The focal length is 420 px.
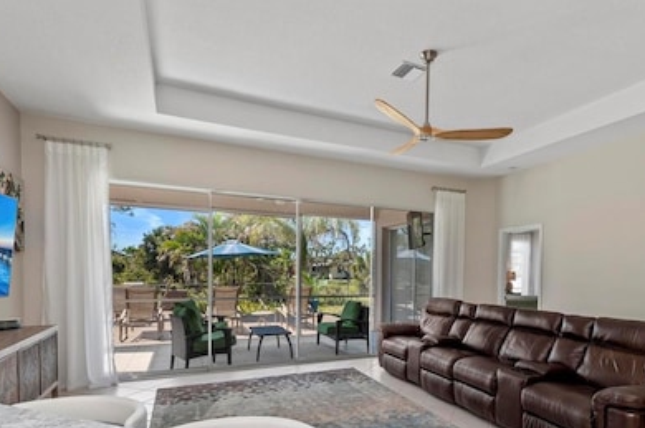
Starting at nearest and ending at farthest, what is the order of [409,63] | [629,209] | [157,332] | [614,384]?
[614,384], [409,63], [629,209], [157,332]

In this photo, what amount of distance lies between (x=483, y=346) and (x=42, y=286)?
175 inches

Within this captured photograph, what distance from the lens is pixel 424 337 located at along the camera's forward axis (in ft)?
15.2

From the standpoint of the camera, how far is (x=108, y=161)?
4.94 meters

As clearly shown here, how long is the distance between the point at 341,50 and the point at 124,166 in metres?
2.85

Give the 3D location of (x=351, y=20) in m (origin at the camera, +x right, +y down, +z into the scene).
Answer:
(0.23, -1.33, 3.10)

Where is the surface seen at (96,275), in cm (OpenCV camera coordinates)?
(-228, 66, 465)

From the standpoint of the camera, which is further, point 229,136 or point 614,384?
point 229,136

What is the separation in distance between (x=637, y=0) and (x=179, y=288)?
16.5ft

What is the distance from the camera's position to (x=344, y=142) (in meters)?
5.14

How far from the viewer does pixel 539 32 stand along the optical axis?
3.05 m

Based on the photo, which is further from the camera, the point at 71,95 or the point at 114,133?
the point at 114,133

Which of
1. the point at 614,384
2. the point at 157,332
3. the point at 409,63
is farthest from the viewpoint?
the point at 157,332

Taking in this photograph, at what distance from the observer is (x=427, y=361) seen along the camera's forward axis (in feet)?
13.2

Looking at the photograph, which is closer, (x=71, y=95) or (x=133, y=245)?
(x=71, y=95)

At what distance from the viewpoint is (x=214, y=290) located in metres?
5.27

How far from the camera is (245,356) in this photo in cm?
557

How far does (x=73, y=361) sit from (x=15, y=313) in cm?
68

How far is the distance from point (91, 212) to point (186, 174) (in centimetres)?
104

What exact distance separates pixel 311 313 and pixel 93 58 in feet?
12.4

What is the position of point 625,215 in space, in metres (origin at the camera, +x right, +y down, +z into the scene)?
(3.44, 0.02, 4.39)

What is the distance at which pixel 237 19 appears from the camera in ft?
10.5

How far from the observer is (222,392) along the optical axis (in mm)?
4179
